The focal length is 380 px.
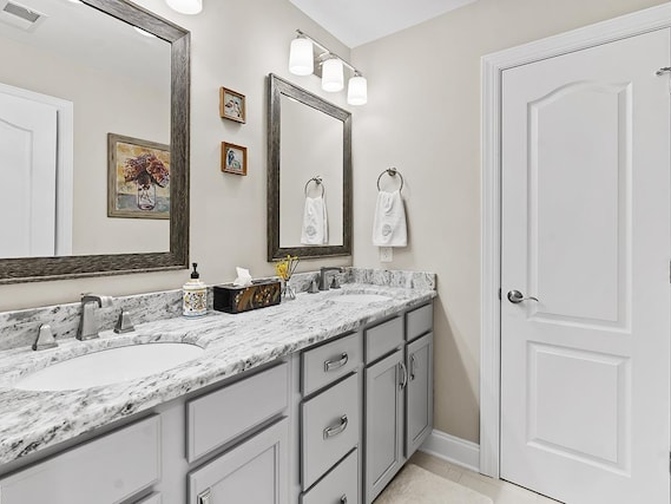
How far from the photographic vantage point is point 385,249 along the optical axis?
236 cm

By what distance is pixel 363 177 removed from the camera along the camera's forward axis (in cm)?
246

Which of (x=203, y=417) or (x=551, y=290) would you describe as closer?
(x=203, y=417)

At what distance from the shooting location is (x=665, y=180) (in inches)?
62.8

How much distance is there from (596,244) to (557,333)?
435 mm

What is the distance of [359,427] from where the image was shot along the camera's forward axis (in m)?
1.53

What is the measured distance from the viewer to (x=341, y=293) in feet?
7.12

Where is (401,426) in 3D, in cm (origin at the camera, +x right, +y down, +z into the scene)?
(31, 83, 184)

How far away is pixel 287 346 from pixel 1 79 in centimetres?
111

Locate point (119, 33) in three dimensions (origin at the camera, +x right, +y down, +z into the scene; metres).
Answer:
(-0.76, -0.76, 1.31)

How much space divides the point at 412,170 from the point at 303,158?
2.09 feet

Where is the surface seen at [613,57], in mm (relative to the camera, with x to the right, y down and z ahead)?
(1182, -829, 1686)

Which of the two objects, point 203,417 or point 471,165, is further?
point 471,165

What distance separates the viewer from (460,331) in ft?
6.93

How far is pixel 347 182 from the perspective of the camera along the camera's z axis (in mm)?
2455

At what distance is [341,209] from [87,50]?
1.51m

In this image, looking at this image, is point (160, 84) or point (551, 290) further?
point (551, 290)

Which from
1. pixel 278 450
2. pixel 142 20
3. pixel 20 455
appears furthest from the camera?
pixel 142 20

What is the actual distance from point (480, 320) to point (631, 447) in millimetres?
772

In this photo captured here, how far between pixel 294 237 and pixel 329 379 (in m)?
0.91

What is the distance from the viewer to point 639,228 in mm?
1648

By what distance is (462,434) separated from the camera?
2104 millimetres

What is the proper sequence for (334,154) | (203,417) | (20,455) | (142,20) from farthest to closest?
(334,154), (142,20), (203,417), (20,455)
